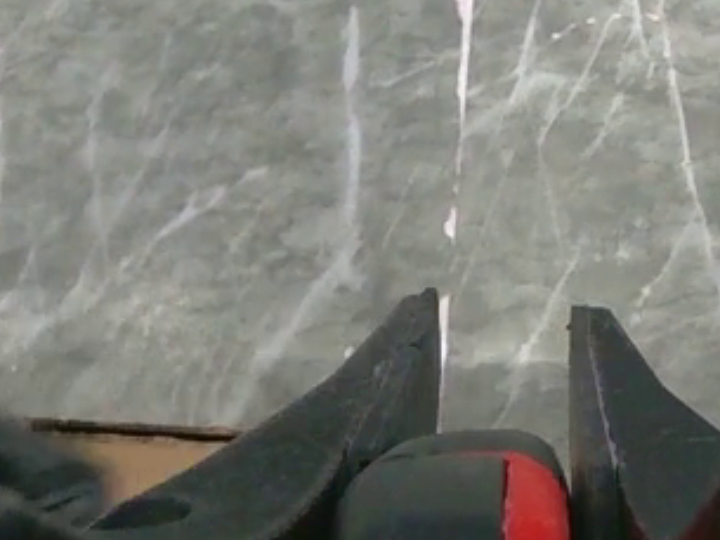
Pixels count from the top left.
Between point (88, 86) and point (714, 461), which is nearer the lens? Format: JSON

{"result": "point (714, 461)"}

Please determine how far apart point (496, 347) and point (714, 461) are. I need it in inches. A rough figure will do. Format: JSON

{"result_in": 9}

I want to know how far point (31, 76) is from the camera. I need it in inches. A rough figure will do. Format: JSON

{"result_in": 15}

